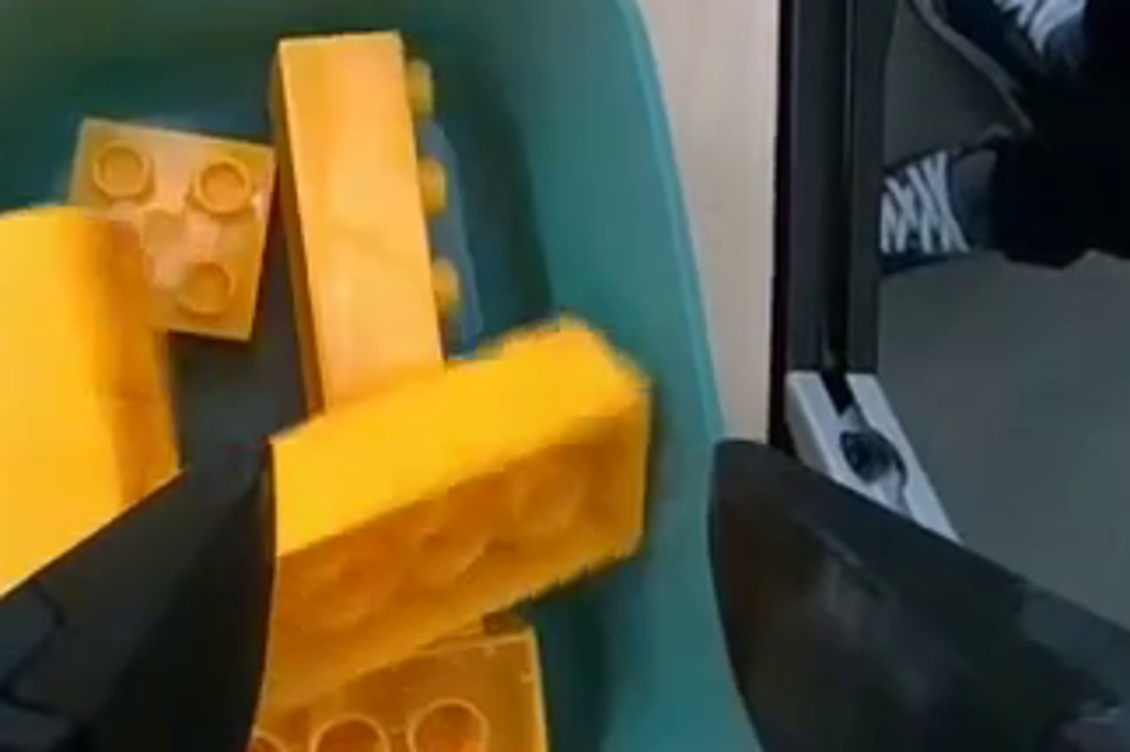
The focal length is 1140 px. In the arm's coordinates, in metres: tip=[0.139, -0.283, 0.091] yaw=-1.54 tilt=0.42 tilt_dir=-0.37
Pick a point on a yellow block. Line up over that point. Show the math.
Yellow block: at (54, 407)
Going straight down, the gripper lands at: (418, 455)
Offset right in the picture: about -0.049 m
Offset up in the picture: about 0.007 m
Picture right, in the arm's axes = (cos(yaw), sin(yaw)) = (cos(-1.54), sin(-1.54)) = (0.031, -1.000)
Picture up, in the arm's axes = (-sin(yaw), cos(yaw)) = (1.000, 0.031)
Move = offset right * picture right + offset up * picture up = -0.049 * (0.031, -1.000) + 0.007 * (1.000, 0.031) = (0.005, 0.049) m
New position = tip + move = (0.139, -0.283) + (0.005, 0.049) = (0.144, -0.234) m
Length of the move = sqrt(0.005^2 + 0.049^2) = 0.049 m
Already lined up (within 0.02 m)? 0.049 >= 0.02, so no
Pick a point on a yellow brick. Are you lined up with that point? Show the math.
Yellow brick: at (456, 484)
Going straight down, the gripper lands at: (418, 455)
Offset right in the picture: about 0.005 m
Offset up in the picture: about -0.004 m
Picture right, in the arm's axes = (cos(yaw), sin(yaw)) = (cos(-1.54), sin(-1.54)) = (0.031, -1.000)
Picture up, in the arm's axes = (-sin(yaw), cos(yaw)) = (1.000, 0.031)
Move = offset right * picture right + offset up * picture up = 0.005 * (0.031, -1.000) + (-0.004) * (1.000, 0.031) = (-0.004, -0.005) m
New position = tip + move = (0.139, -0.283) + (-0.004, -0.005) = (0.135, -0.288) m
Length of the move = sqrt((-0.004)^2 + (-0.005)^2) = 0.006 m
Lined up (within 0.02 m)? 0.006 < 0.02, so yes
